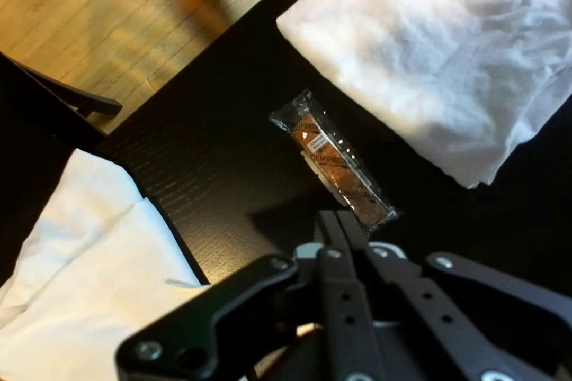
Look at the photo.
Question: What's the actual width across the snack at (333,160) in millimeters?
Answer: 43 mm

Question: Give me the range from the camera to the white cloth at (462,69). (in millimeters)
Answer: 372 mm

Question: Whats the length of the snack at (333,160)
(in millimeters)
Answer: 152 mm

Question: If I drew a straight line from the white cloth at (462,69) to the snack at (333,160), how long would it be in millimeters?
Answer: 150 mm

